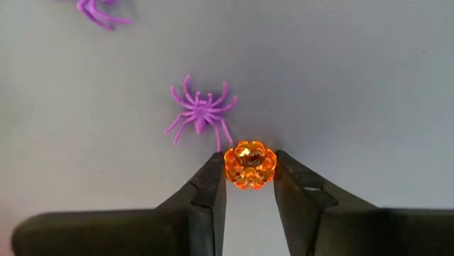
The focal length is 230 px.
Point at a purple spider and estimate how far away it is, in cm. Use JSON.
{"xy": [202, 109], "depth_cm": 9.8}
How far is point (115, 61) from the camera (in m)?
0.090
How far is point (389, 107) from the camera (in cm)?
9.7
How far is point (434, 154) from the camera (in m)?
0.108
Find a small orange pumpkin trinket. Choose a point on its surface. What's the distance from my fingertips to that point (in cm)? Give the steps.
Where the fingertips would meet: pixel (247, 166), depth ≈ 10.9 cm
Small orange pumpkin trinket: pixel (251, 159), depth ≈ 10.6 cm
Ahead = object depth − fingertip depth = 10.6 − 10.9 = -0.3 cm
Right of the fingertips ≈ 0.1 cm
Down from the fingertips ≈ -0.4 cm
Total distance = √(ahead² + right² + down²) = √((-0.3)² + 0.1² + (-0.4)²) = 0.5 cm
